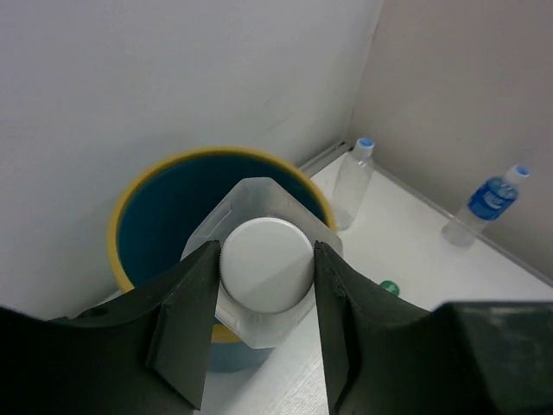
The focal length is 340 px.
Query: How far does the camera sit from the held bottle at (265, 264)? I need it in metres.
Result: About 0.13 metres.
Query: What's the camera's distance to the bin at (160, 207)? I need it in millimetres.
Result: 434 millimetres or so.
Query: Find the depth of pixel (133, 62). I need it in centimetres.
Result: Roughly 40 centimetres.
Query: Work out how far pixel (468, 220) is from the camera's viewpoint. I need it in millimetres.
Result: About 702 millimetres.
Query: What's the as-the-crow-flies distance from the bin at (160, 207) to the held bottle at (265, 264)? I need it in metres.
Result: 0.34 metres
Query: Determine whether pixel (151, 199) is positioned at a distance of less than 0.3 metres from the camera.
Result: Nope
